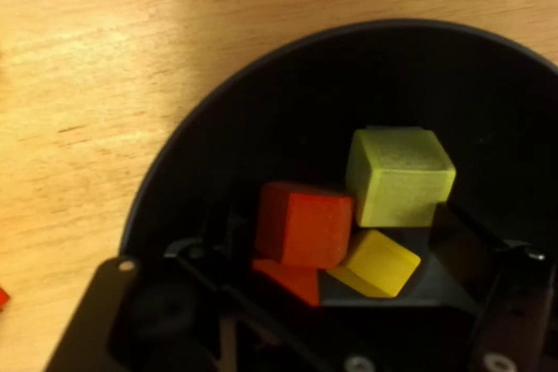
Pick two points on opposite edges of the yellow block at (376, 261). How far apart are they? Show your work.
Real size ≈ 2.9 cm
Edges: (358, 291), (391, 239)
Size in the image = √((391 - 358)² + (291 - 239)²) = 62 px
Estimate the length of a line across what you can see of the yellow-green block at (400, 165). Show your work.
Real size ≈ 4.1 cm
Edges: (400, 128), (401, 226)
Size in the image = √((401 - 400)² + (226 - 128)²) = 98 px
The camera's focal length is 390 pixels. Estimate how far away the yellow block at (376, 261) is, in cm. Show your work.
Distance = focal length × real size / size in the image = 390 × 2.9 / 62 = 18.2 cm
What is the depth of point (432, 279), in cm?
18.6
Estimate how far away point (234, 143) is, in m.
0.15
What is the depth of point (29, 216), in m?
0.18
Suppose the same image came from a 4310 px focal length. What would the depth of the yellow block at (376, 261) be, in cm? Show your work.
Distance = focal length × real size / size in the image = 4310 × 2.9 / 62 = 201.6 cm
